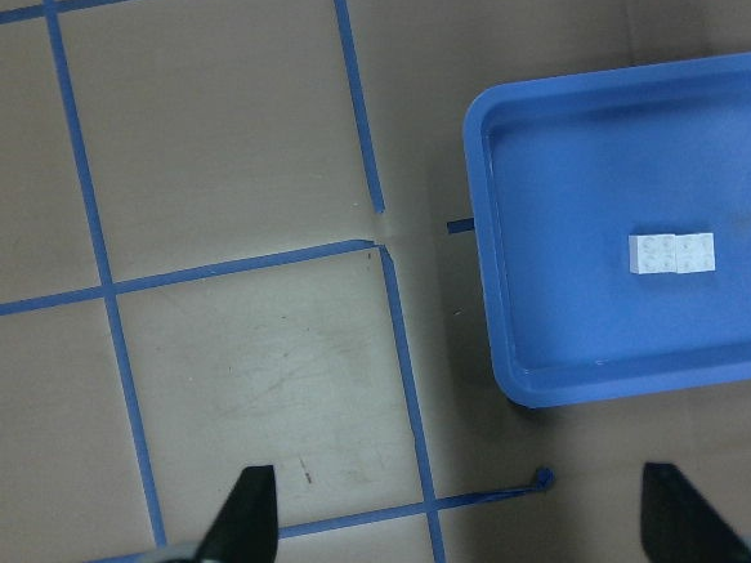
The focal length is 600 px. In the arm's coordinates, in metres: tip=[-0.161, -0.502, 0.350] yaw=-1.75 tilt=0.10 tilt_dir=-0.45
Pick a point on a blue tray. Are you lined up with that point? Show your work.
Blue tray: pixel (588, 160)
Going straight down, the gripper lands at: (423, 314)
Error right in the picture ≈ 0.143 m
Error up in the picture ≈ 0.131 m
Picture right, in the arm's axes = (cos(yaw), sin(yaw)) = (cos(-1.75), sin(-1.75)) = (-0.178, -0.984)
Picture up, in the arm's axes = (-sin(yaw), cos(yaw)) = (0.984, -0.178)
Move = error right × picture right + error up × picture up = 0.143 × (-0.178, -0.984) + 0.131 × (0.984, -0.178) = (0.103, -0.164) m
Target = tip + move = (-0.161, -0.502) + (0.103, -0.164) = (-0.058, -0.666) m
Length of the move = √(0.103² + (-0.164)²) = 0.194 m
Lined up (within 0.02 m)? 0.194 ≥ 0.02, so no
